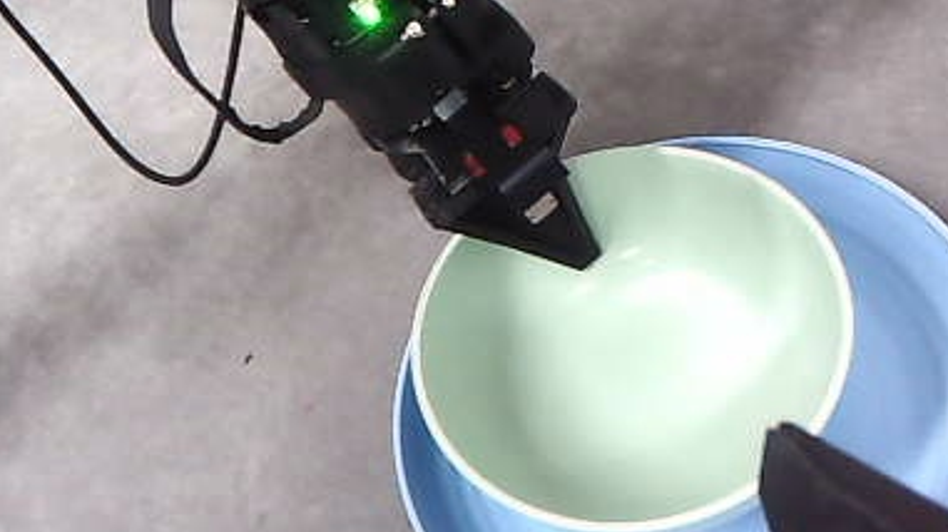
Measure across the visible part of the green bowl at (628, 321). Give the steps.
True size ≈ 13.4 cm
Opposite edges: (458, 468), (819, 225)
Apparent size = √((819 - 458)² + (468 - 225)²) = 435 px
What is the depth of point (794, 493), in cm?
11.3
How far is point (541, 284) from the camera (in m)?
0.401
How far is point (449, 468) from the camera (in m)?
0.397
